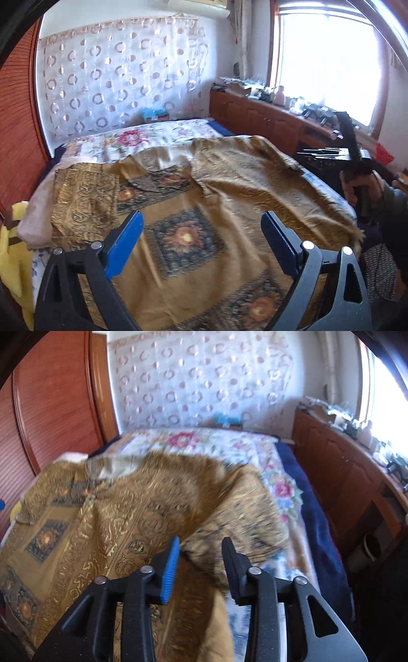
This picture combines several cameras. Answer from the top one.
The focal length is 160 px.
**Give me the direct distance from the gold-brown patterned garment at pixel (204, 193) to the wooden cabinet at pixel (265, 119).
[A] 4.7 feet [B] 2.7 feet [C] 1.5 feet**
A

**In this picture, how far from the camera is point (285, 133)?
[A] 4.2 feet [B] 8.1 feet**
A

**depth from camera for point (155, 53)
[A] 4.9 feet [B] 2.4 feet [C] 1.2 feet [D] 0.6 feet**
A

